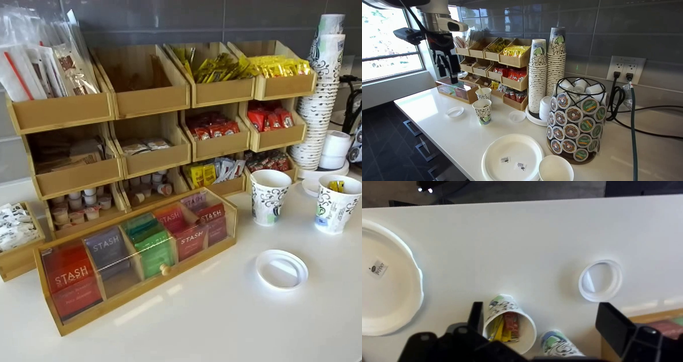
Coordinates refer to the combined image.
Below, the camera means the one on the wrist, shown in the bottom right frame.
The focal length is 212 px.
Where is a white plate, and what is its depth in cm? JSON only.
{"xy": [412, 297], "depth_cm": 42.0}
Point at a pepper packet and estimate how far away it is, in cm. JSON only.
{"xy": [378, 268], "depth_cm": 40.5}
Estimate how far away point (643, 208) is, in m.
0.408
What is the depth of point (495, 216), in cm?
39.0
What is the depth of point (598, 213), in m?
0.403
